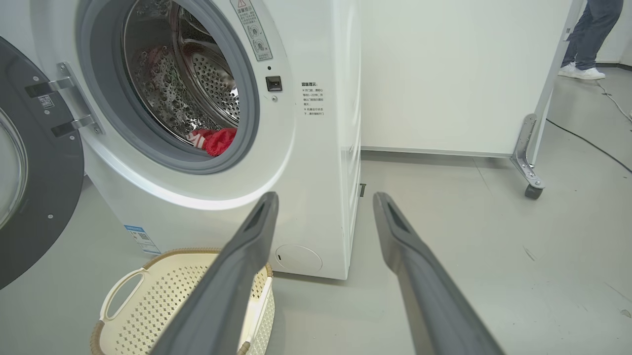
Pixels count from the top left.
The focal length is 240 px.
Estimate how far from the lens pixel x=401, y=75 is. A rough figure will do. Don't use digits.
eighty centimetres
How far does the camera sit from pixel x=530, y=21? A rough figure will do. Don't use digits.
sixty-three centimetres
Give me the range from the camera to pixel x=412, y=146. A rough figure will do. Don't use digits.
ninety-four centimetres
Going by depth from the camera, is pixel x=332, y=212 the nearer one relative to pixel x=330, y=257?
yep
Tell me how far into the scene pixel x=413, y=55 sits, measured from the camera. A rough figure will do. Don't use digits.
seventy-six centimetres
Now find how far pixel x=530, y=21 is from pixel x=98, y=105. A rough figure will do. Don't use digits.
one hundred five centimetres
